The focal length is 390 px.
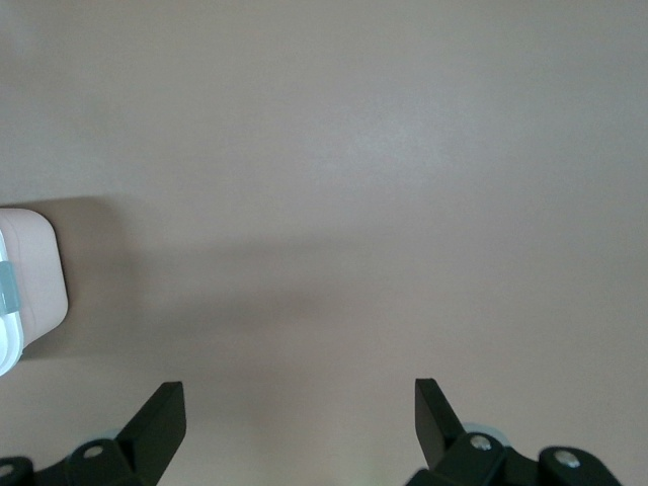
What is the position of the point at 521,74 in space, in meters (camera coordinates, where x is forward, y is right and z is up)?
(0.573, 0.289, 0.251)

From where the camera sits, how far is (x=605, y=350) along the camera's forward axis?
62.5cm

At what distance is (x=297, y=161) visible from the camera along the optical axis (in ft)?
1.962

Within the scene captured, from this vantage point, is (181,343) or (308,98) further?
(181,343)

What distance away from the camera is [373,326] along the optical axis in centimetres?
62.9

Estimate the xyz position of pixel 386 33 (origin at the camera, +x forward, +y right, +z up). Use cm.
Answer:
(57.0, 8.8, 30.9)

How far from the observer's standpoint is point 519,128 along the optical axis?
1.914 ft

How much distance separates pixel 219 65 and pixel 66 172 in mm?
293

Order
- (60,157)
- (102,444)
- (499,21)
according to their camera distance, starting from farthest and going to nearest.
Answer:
(60,157), (499,21), (102,444)

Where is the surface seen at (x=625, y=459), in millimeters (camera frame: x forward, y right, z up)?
(649, 498, -358)

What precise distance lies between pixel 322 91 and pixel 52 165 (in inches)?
17.18

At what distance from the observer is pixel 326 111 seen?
58.7cm

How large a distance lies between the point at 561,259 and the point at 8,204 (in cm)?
87.6

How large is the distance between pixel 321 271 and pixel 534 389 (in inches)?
15.72

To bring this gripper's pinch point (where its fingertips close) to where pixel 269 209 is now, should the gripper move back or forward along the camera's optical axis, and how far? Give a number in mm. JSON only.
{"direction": "forward", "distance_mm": 445}

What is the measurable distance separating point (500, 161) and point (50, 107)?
2.274 feet

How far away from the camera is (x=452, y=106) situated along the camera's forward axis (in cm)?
58.2

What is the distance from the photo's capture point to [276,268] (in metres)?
0.621

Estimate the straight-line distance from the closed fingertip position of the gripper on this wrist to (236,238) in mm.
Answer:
475

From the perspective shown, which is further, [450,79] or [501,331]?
[501,331]

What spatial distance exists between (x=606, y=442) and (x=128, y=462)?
796mm

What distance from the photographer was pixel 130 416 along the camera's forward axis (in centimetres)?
65.9

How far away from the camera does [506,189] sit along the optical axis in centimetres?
59.6

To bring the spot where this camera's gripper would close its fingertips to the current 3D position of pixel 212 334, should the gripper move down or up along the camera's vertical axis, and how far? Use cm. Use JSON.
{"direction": "down", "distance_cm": 8.7}

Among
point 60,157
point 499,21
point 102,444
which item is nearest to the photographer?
point 102,444

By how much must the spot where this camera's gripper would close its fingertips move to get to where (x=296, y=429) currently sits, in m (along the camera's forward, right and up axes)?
(0.493, -0.040, -0.252)

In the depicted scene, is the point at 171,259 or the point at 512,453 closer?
the point at 512,453
